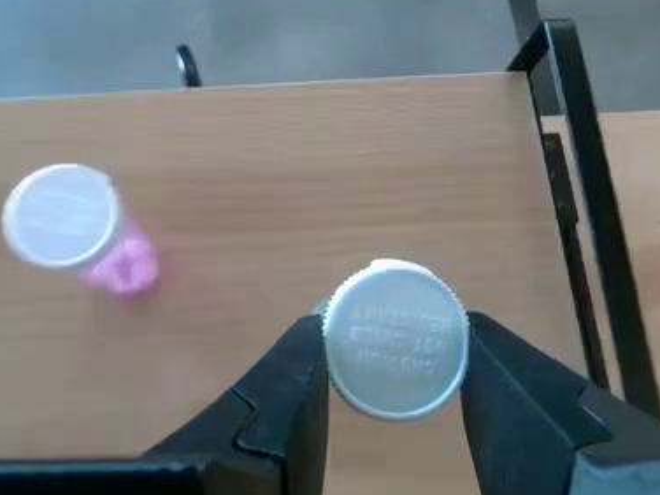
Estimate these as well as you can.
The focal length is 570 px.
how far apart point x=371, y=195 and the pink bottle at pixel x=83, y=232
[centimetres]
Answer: 10.8
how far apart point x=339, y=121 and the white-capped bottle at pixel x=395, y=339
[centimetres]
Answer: 14.0
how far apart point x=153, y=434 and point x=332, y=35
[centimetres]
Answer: 130.2
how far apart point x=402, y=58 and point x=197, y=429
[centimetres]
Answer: 138.6
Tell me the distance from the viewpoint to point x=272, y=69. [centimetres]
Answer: 132.5
